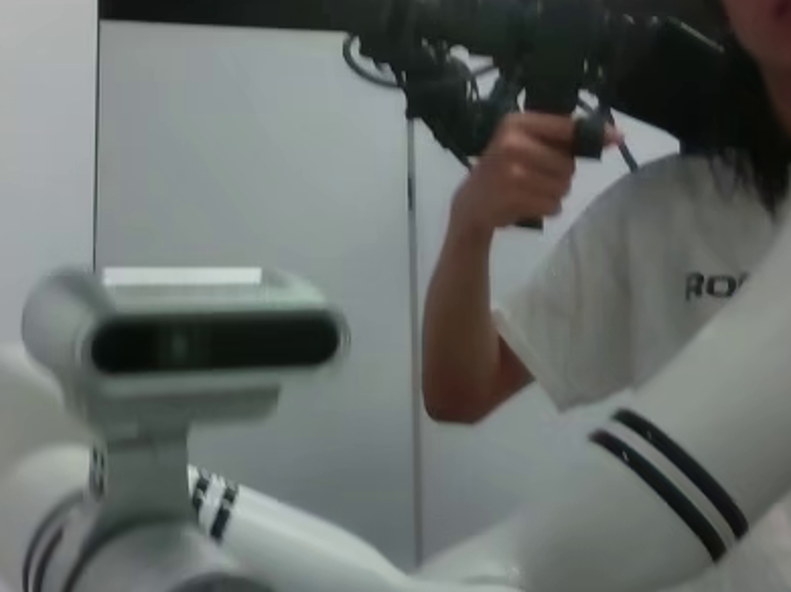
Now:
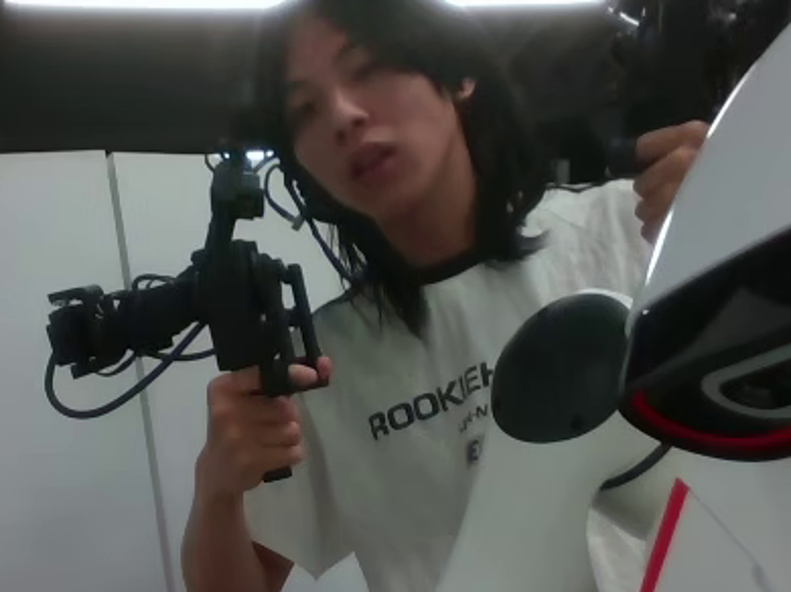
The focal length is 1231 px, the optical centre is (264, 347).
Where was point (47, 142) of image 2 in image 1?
hidden
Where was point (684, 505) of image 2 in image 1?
out of view
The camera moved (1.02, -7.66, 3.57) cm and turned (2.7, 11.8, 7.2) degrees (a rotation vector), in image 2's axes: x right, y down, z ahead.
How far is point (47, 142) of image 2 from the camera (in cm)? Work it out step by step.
Same point in image 1: hidden, so can't triangulate
Estimated depth ≈ 503.6 cm
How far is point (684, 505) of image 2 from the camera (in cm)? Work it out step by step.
Same point in image 1: out of view, so can't triangulate
Estimated depth ≈ 40.0 cm
